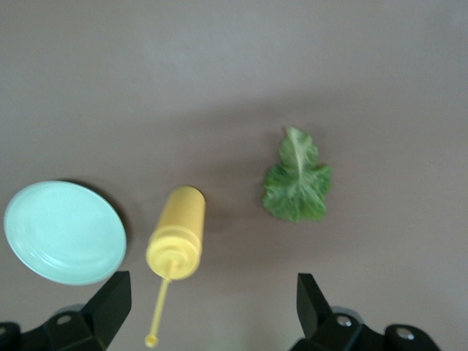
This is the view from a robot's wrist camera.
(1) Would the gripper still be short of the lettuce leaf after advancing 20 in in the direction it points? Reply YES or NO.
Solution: NO
